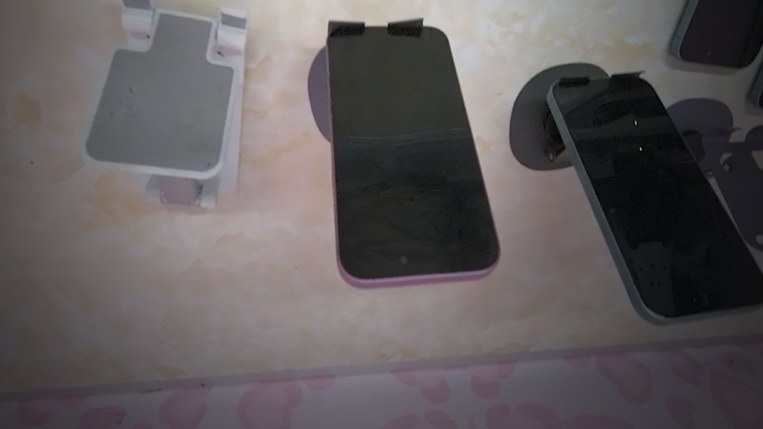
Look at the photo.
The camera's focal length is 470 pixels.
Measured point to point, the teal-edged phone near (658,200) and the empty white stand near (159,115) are 0.267 m apart.
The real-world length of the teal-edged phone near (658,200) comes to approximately 0.147 m.
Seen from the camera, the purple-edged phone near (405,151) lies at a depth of 0.226 m.
